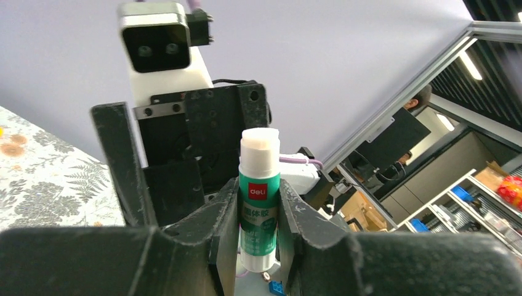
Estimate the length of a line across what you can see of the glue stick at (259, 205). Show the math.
Physical size ~ 7.4 cm
Edge pixels: (259, 127), (259, 272)
Apparent size = 272 - 127 = 145 px
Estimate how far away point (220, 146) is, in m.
0.206
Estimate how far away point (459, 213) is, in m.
3.666
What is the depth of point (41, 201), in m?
0.544
